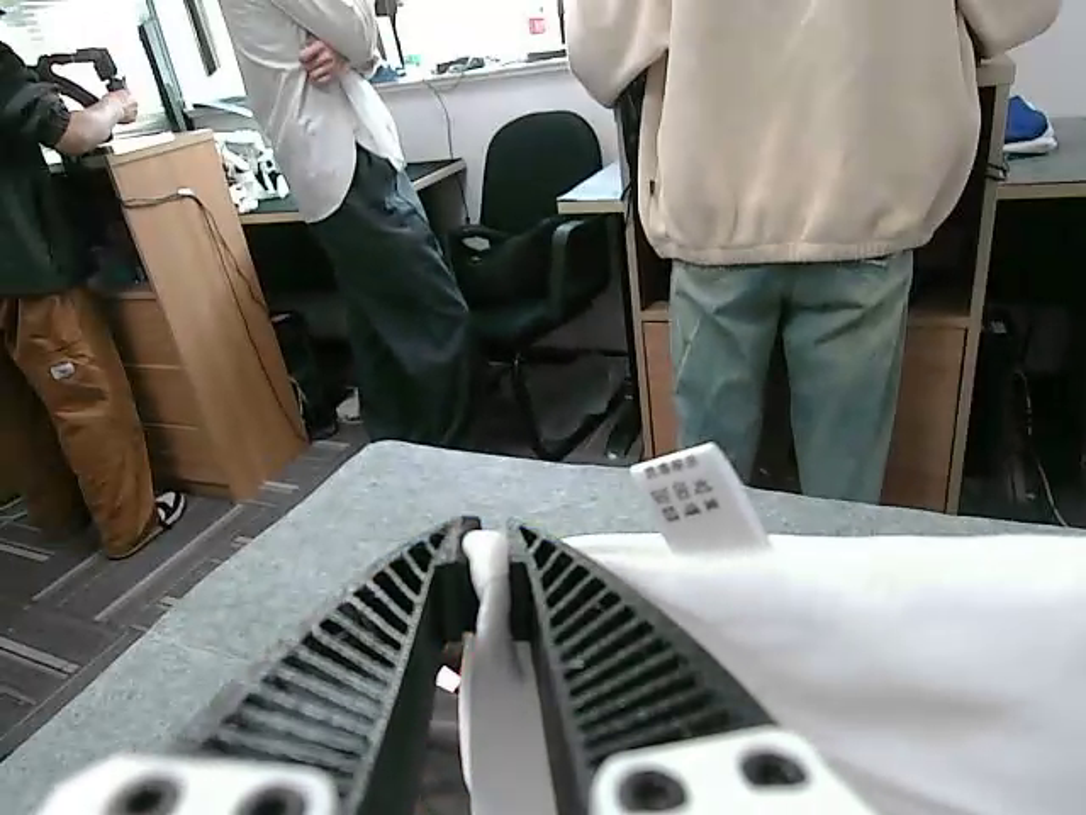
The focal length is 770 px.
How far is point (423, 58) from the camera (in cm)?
237.4
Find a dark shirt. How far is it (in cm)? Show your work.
Pixel: (39, 264)
Opposite edges: (39, 82), (39, 294)
Size in pixels = 294 - 82 = 212 px
True size ≈ 45.2 cm
Depth = focal length * true size / size in pixels = 770 * 45.2 / 212 = 164.2 cm
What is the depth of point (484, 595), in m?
0.119
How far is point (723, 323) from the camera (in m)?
1.122
